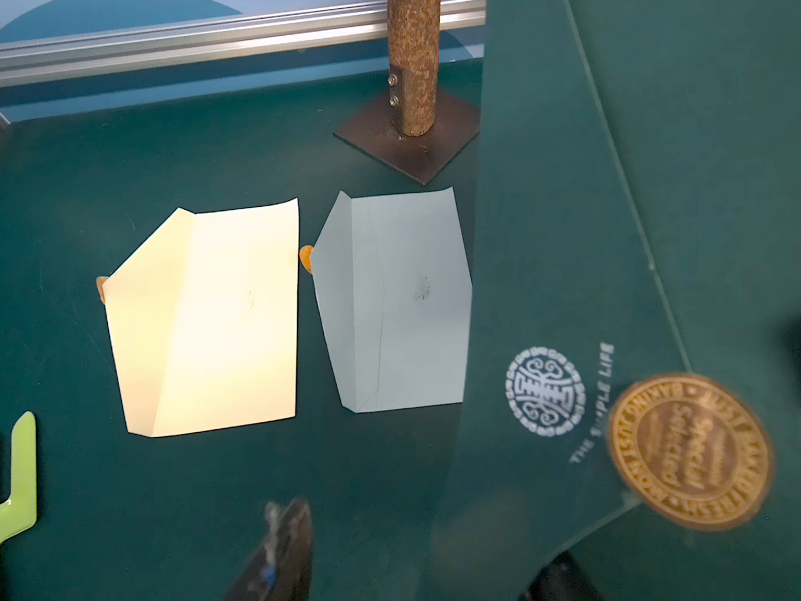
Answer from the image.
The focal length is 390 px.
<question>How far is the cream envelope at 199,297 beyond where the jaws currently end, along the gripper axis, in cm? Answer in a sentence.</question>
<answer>The forward offset of the cream envelope at 199,297 from the gripper's fingertips along the gripper's axis is 25.3 cm.</answer>
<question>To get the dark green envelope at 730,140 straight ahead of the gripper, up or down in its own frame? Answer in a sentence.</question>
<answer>For pointing at the dark green envelope at 730,140, the required vertical shift in the gripper's own frame is up.</answer>
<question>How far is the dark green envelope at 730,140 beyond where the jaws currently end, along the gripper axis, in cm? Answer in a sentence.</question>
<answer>The forward offset of the dark green envelope at 730,140 from the gripper's fingertips along the gripper's axis is 1.2 cm.</answer>
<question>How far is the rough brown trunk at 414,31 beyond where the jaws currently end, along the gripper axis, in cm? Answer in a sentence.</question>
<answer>The forward offset of the rough brown trunk at 414,31 from the gripper's fingertips along the gripper's axis is 35.3 cm.</answer>
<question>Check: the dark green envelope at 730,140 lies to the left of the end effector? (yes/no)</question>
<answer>No</answer>
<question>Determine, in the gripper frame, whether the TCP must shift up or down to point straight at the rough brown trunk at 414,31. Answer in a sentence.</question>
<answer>For pointing at the rough brown trunk at 414,31, the required vertical shift in gripper coordinates is up.</answer>
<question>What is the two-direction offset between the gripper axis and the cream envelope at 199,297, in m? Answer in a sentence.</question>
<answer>The in-plane displacement from the gripper axis to the cream envelope at 199,297 amounts to 0.191 m to the left and 0.087 m down.</answer>
